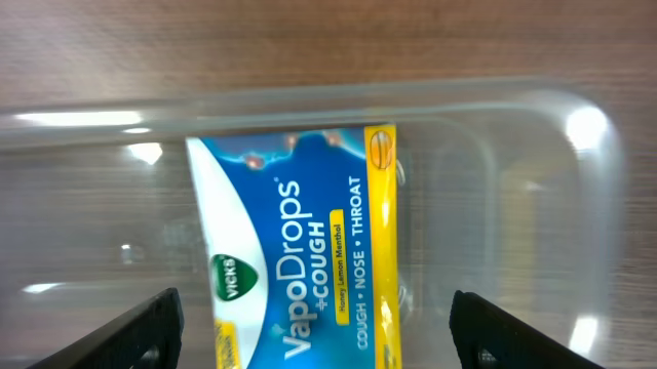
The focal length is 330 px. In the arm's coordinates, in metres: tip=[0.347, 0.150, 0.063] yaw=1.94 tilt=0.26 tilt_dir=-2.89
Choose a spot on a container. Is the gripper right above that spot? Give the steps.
Container: pixel (509, 165)
Where the gripper would land: (322, 256)
Error right in the picture ≈ 0.094 m
Error up in the picture ≈ 0.031 m
Picture right, in the arm's axes = (cos(yaw), sin(yaw)) = (cos(1.94), sin(1.94)) = (-0.361, 0.933)
Picture up, in the arm's axes = (-sin(yaw), cos(yaw)) = (-0.933, -0.361)
Move = error right * picture right + error up * picture up = 0.094 * (-0.361, 0.933) + 0.031 * (-0.933, -0.361) = (-0.063, 0.077) m
Goal = tip + move = (0.347, 0.150) + (-0.063, 0.077) = (0.284, 0.227) m
Length of the move = sqrt((-0.063)^2 + 0.077^2) = 0.099 m
Lined up (within 0.02 m)? 0.099 >= 0.02, so no
